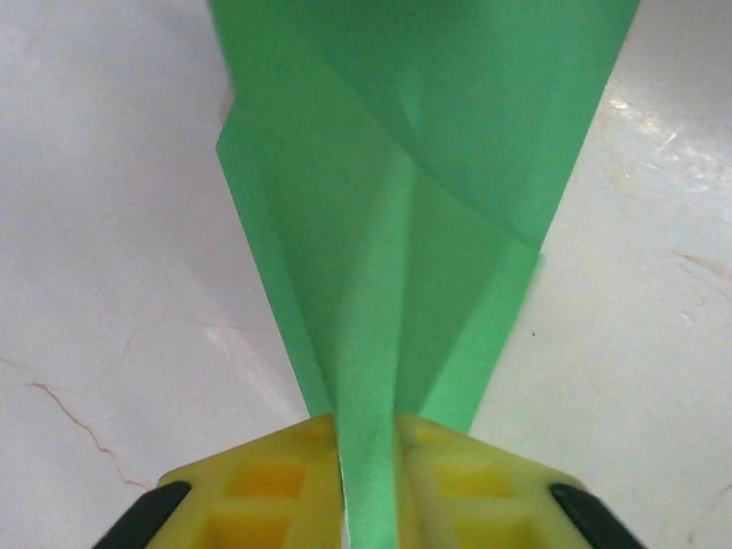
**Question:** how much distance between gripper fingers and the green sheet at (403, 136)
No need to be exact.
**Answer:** 77 mm.

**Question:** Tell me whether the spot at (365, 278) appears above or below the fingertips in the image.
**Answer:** Above.

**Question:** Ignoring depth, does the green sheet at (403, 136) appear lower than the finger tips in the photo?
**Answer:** No.

